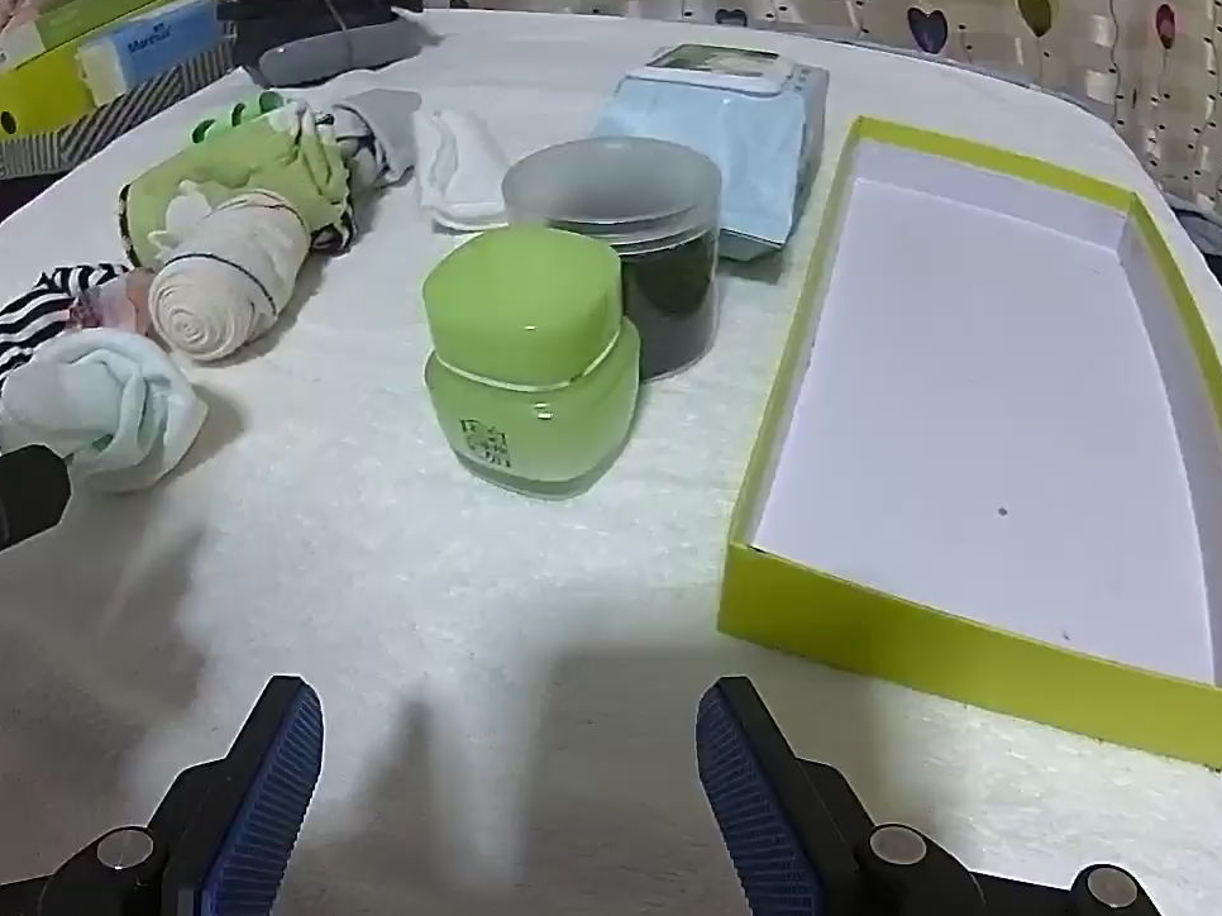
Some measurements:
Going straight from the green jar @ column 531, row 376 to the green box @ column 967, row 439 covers 140 millimeters.
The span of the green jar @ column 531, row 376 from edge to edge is 56 millimeters.
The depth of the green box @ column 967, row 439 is 211 millimeters.
